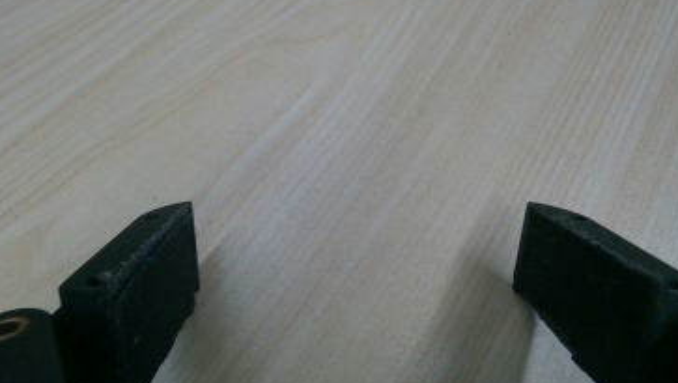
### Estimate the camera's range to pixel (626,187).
119 mm

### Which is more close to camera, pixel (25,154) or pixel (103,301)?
pixel (103,301)

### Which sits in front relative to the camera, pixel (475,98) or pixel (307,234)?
pixel (307,234)

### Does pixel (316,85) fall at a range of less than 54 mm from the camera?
no

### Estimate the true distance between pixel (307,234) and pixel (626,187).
93 mm

